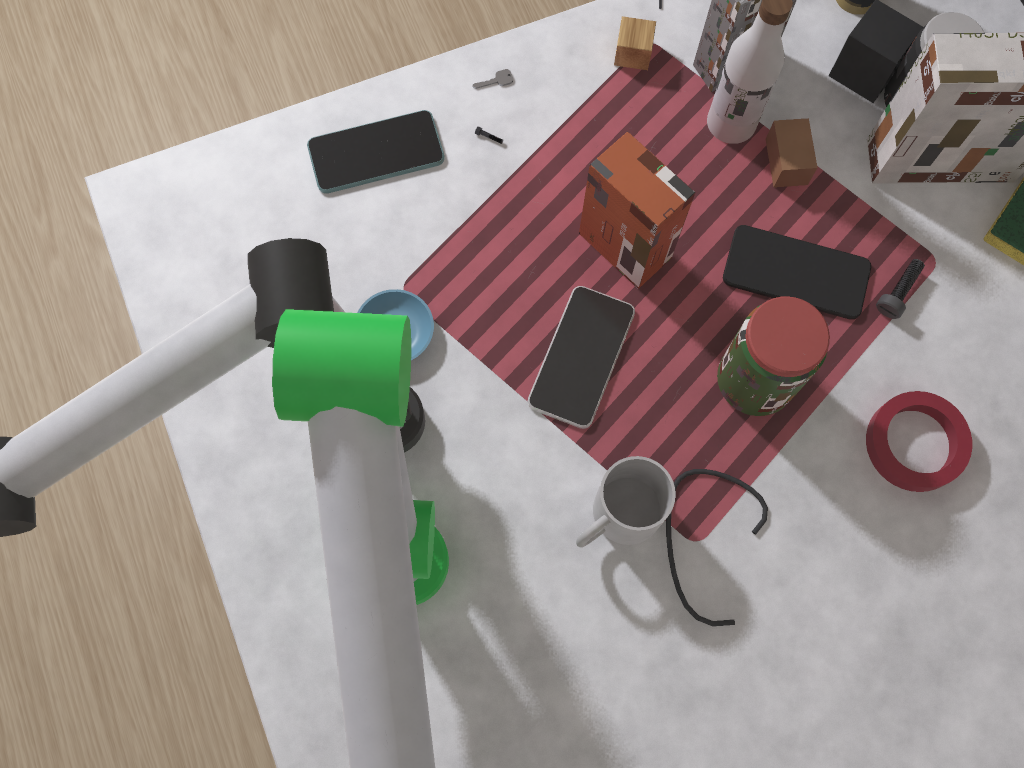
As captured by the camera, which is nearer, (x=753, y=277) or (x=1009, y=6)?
(x=753, y=277)

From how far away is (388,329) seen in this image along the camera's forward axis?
681 mm

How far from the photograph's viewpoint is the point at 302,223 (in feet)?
4.218

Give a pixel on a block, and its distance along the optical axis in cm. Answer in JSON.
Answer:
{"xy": [791, 152], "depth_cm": 126.9}

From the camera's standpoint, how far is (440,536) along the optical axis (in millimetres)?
1148

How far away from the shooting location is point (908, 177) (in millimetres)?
1292

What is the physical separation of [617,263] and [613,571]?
1.140 feet

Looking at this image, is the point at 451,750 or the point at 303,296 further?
the point at 451,750

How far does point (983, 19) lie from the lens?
4.506ft

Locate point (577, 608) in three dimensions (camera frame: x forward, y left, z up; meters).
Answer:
(1.159, -0.069, -0.236)

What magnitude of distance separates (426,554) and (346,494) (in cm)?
30.4

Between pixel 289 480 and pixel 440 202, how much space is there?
1.208 feet

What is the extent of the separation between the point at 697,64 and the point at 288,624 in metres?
0.808

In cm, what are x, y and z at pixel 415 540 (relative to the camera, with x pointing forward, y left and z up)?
(97.3, 8.5, -13.8)

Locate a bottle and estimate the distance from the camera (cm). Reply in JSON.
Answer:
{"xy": [749, 75], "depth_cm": 118.6}

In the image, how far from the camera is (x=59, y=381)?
2.180 meters

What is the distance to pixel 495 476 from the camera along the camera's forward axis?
120.0 cm

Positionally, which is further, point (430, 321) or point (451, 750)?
point (430, 321)

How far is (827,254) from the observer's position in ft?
4.167
